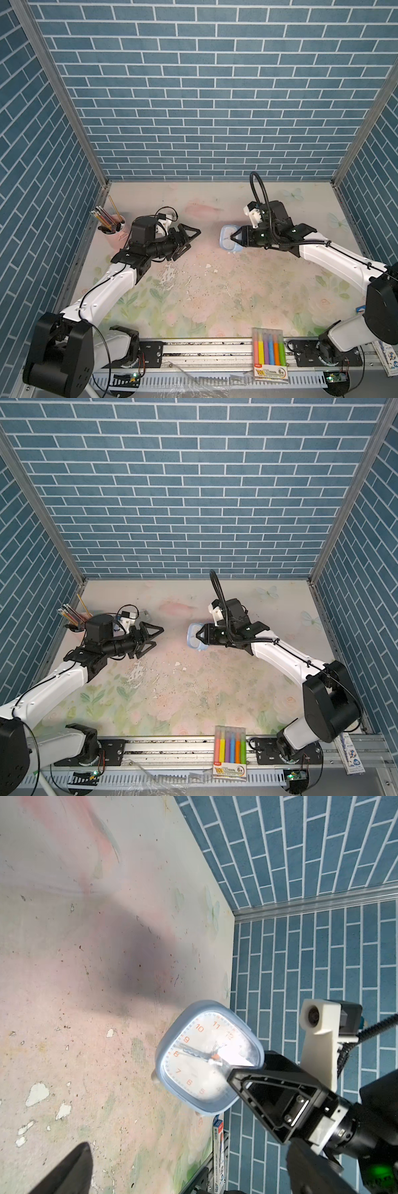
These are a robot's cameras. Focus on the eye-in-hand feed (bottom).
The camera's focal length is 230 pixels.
Check whether the end effector's approach axis comes within 30 millimeters of the white dial located at x=190, y=1064. -> No.
How much farther forward along the approach axis is the white dial located at x=190, y=1064 than the fingertips in mm? -> 114
